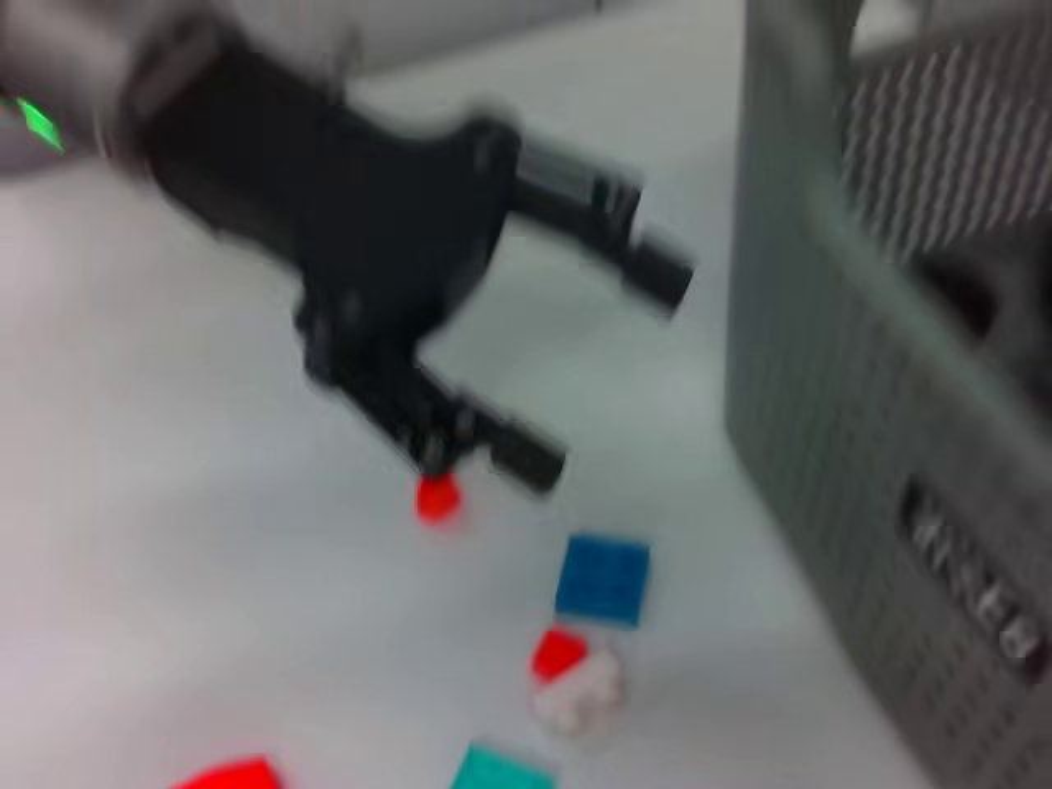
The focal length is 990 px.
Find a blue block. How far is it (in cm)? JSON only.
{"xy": [604, 571], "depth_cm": 37.8}
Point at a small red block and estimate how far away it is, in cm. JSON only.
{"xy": [561, 650], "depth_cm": 35.9}
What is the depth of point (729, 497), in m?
0.406
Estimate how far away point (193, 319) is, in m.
0.500
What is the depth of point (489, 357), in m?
0.467
